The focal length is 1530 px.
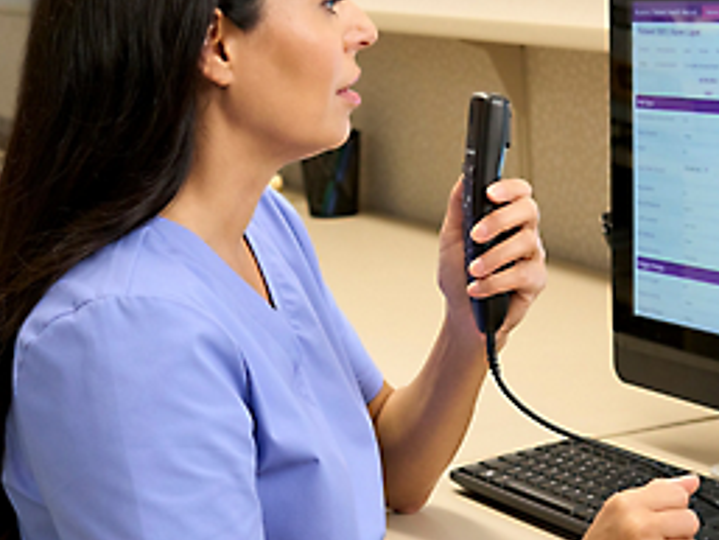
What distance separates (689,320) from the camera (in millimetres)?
1159

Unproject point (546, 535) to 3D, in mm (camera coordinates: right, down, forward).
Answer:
(126, 178, 1027)

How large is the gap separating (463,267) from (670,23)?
0.77ft

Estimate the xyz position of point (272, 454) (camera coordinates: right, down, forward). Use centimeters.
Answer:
(-5, 11, 92)

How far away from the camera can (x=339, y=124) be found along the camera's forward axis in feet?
3.27

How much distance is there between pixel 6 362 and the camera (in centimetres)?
94

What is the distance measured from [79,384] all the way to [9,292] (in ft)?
0.37

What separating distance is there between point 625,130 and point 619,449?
0.25 metres

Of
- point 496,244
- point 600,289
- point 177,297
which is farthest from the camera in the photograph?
point 600,289

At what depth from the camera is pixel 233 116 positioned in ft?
3.19

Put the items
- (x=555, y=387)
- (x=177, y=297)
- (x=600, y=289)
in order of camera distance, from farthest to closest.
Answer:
(x=600, y=289) → (x=555, y=387) → (x=177, y=297)

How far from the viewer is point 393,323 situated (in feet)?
5.51

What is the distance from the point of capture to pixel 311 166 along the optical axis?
2.39 meters

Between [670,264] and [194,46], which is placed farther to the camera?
[670,264]

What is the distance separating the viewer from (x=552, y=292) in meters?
1.80

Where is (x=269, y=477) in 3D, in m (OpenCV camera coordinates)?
(-0.05, 0.13, 0.93)

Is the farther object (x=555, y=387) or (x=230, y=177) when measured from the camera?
(x=555, y=387)

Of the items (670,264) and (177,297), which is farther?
(670,264)

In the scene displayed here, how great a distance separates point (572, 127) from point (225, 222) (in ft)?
3.21

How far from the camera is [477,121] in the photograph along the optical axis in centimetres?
106

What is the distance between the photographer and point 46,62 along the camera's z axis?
3.10 ft

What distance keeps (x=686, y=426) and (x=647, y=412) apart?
5cm

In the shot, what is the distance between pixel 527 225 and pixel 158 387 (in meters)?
0.34
